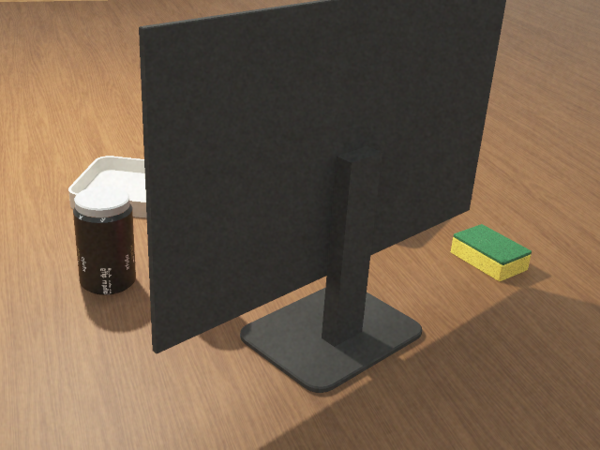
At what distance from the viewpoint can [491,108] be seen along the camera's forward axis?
199.4cm

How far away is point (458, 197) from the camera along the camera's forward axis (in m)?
1.180

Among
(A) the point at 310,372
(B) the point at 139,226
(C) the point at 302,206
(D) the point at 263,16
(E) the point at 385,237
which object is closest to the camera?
(D) the point at 263,16

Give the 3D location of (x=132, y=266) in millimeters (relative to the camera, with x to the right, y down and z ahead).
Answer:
(-248, 62, 1154)

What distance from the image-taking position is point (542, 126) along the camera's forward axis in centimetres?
189.7

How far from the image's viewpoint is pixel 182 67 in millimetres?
734

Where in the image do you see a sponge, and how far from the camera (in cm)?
(490, 252), 124.8 cm

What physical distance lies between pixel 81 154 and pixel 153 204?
2.895ft

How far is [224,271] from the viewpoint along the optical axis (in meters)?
0.882

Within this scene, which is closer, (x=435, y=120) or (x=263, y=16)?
(x=263, y=16)

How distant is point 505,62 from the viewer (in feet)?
7.827

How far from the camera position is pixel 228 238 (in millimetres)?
866

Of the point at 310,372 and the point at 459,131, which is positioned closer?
the point at 310,372

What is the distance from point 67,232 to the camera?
1.304 m

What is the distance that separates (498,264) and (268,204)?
1.628 feet

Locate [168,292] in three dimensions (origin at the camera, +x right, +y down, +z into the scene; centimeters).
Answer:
(-14.1, 7.2, 83.4)

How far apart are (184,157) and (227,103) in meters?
0.071

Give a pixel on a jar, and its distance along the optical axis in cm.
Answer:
(104, 240), 109.9 cm

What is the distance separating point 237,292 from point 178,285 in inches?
3.66

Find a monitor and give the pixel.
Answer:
(306, 166)
